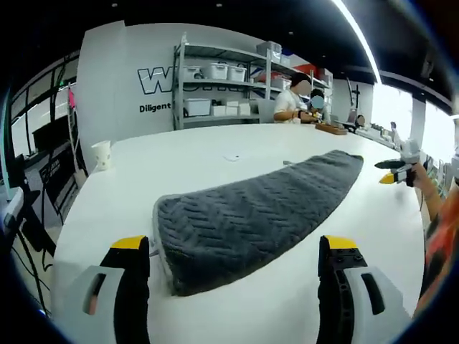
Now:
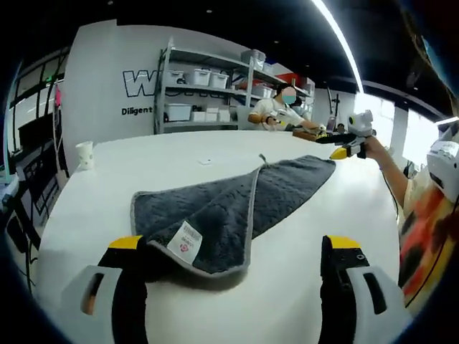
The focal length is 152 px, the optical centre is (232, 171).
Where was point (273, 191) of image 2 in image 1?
[310, 191]
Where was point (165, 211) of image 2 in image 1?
[196, 217]
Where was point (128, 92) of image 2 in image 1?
[144, 90]
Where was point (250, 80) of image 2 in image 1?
[268, 73]
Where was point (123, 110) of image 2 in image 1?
[141, 107]
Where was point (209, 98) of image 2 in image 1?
[228, 92]
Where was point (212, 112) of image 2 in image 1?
[232, 106]
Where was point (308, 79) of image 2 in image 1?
[325, 70]
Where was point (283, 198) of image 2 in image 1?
[320, 199]
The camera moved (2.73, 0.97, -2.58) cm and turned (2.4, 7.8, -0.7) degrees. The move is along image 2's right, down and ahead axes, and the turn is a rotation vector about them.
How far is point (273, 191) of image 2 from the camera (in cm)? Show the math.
Same point in image 1: (310, 191)
Lens distortion: too large to triangulate
Depth by eye ~ 32.1 cm
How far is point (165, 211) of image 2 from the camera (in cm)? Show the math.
Same point in image 1: (196, 217)
Lens distortion: too large to triangulate
Depth by eye ~ 22.7 cm
